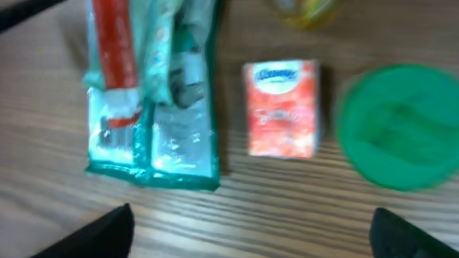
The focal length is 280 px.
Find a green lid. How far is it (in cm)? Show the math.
Location: (407, 120)
Edge pixels: (371, 73), (446, 178)
Apparent span = √((446 − 371)² + (178 − 73)²) = 129 px
Physical span ≈ 6.4 cm
Depth = focal length × physical span / apparent span = 280 × 6.4 / 129 = 13.9 cm
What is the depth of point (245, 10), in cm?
23.1
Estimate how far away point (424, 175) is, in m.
0.140
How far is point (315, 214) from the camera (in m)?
0.244
